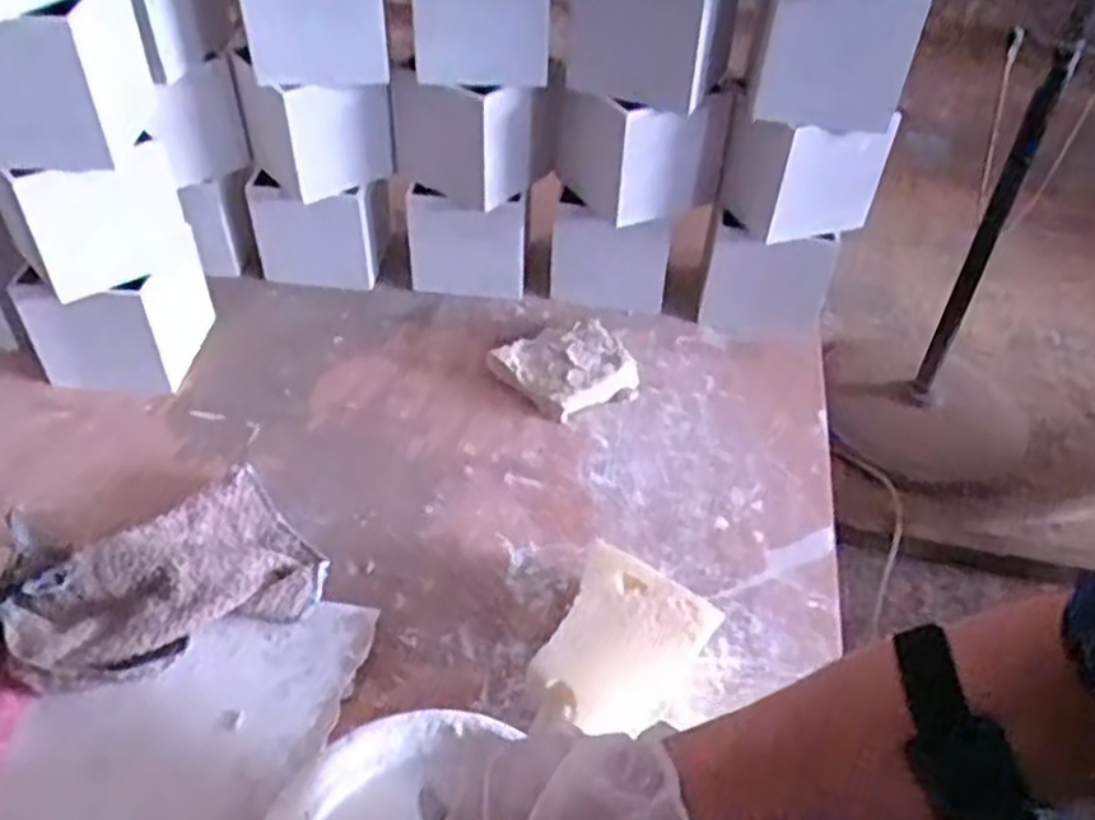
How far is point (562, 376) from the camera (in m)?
0.786
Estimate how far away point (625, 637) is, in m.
0.565
